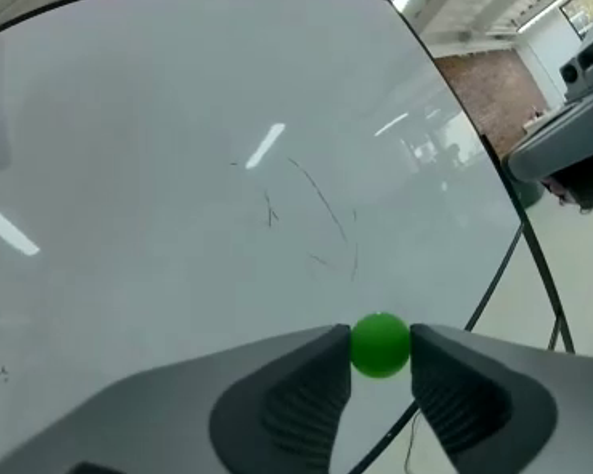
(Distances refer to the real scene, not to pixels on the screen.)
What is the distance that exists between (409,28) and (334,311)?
2.823 ft

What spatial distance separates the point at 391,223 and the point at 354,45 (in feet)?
1.415

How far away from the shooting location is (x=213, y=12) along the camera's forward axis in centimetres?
36.1

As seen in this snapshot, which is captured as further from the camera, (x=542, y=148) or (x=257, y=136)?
(x=257, y=136)

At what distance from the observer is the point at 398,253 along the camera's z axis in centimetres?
38.9

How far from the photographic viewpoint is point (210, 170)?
326mm

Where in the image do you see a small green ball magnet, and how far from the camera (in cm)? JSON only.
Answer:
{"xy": [380, 346], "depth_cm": 11.0}

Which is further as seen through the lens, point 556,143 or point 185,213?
point 185,213

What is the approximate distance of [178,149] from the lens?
31.7 cm

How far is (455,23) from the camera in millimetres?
2461

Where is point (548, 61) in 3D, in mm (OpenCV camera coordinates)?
(5391, -4002, 2533)

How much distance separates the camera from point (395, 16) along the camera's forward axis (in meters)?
0.535

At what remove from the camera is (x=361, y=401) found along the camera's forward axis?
0.326 metres

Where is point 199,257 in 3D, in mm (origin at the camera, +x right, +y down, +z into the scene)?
(-117, 25, 307)

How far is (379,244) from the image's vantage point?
1.250 ft

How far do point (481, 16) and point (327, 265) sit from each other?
209.09 inches

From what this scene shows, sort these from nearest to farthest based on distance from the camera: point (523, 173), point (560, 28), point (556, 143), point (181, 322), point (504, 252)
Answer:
point (556, 143)
point (523, 173)
point (181, 322)
point (504, 252)
point (560, 28)

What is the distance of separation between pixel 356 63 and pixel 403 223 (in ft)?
1.224
